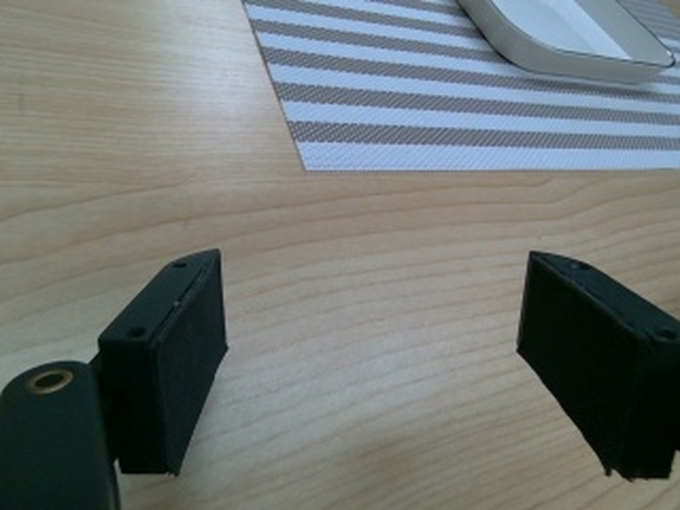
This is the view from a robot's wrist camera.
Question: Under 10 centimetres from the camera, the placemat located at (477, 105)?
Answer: no

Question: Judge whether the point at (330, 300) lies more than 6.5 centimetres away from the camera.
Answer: yes

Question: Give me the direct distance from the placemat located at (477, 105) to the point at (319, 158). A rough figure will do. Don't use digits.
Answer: ten centimetres

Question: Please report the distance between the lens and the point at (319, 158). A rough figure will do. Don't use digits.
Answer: seventeen centimetres

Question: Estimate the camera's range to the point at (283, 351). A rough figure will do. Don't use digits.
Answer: twelve centimetres

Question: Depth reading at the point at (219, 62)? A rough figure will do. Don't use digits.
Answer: eighteen centimetres

